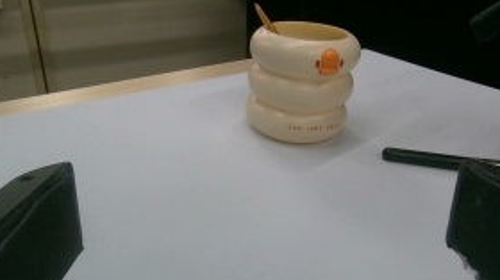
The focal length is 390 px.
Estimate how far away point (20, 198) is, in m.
0.07
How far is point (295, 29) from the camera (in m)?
0.39
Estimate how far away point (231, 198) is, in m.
0.29
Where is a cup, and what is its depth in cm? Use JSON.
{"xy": [308, 56], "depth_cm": 32.8}
